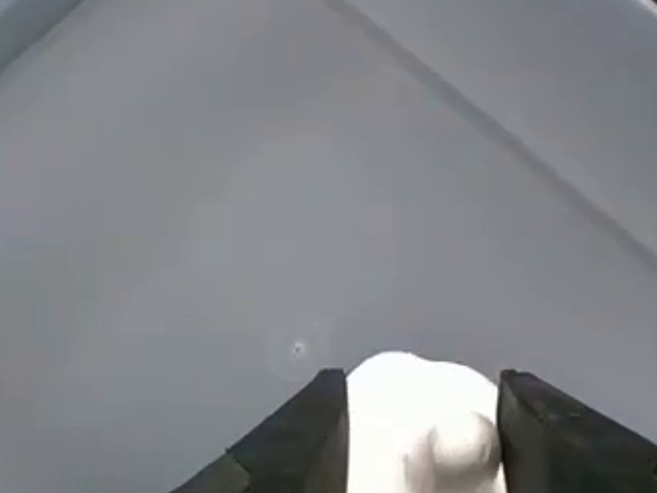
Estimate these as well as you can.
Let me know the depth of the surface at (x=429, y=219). Seen from the camera, the surface at (x=429, y=219) lies at a depth of 18.4 cm.
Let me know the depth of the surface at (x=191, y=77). Seen from the camera, the surface at (x=191, y=77) lies at a depth of 19.5 cm.
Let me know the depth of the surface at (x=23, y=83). Seen from the camera, the surface at (x=23, y=83) lies at a depth of 19.3 cm.
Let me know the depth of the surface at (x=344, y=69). Seen from the camera, the surface at (x=344, y=69) lies at a depth of 19.5 cm.
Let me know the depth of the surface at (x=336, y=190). Seen from the camera, the surface at (x=336, y=190) lies at a depth of 18.7 cm.
